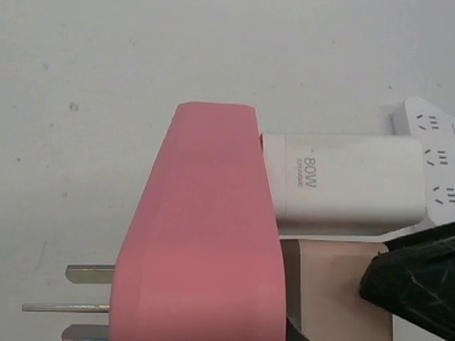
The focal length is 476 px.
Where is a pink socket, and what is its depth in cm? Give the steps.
Pixel: (199, 331)
Edges: (109, 308), (285, 308)
Apparent span = 285 − 109 = 176 px
True span ≈ 3.1 cm
Distance = focal length × true span / apparent span = 476 × 3.1 / 176 = 8.4 cm
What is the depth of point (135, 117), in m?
0.415
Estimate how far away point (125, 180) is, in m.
0.389
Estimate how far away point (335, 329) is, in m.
0.153
